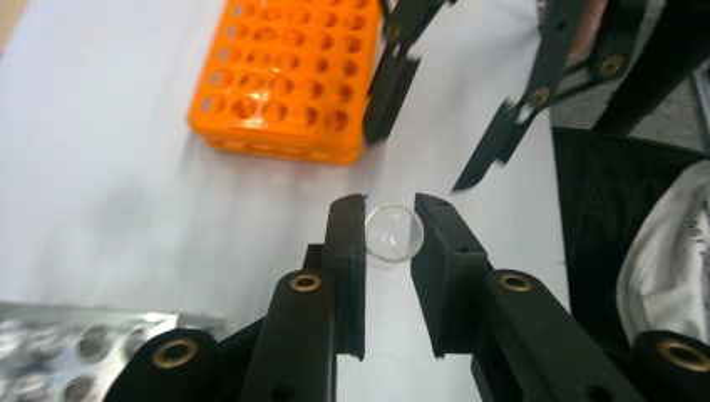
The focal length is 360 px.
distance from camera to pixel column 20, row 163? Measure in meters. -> 0.297
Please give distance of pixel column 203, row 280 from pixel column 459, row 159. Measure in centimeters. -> 22.1
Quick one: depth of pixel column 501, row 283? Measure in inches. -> 2.8
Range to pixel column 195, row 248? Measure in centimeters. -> 27.4
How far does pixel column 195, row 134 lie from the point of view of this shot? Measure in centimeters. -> 30.7
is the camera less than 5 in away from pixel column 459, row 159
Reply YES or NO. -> NO
